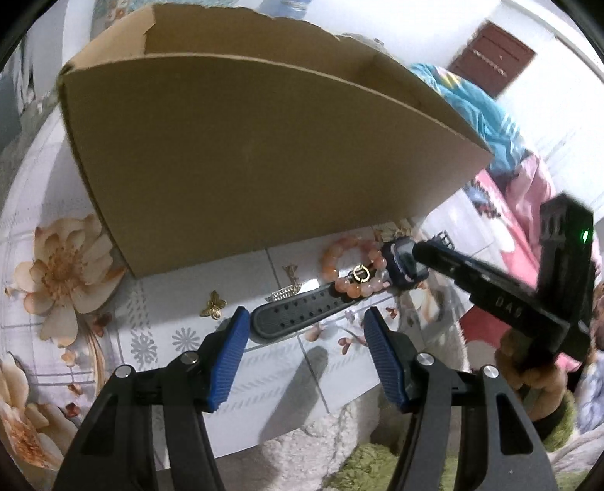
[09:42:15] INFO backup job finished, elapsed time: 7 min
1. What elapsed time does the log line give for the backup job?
7 min
2. which is deeper the open cardboard box at <242, 157> or the gold butterfly at <214, 305>
Format: JSON
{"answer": "gold butterfly"}
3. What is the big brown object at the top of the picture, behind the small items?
A cardboard box
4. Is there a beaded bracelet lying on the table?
Yes, there is.
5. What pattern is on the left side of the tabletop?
It has large beige and peach flowers printed on it.
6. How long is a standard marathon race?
A standard marathon is about 42.2 kilometres, or 26.2 miles, long.
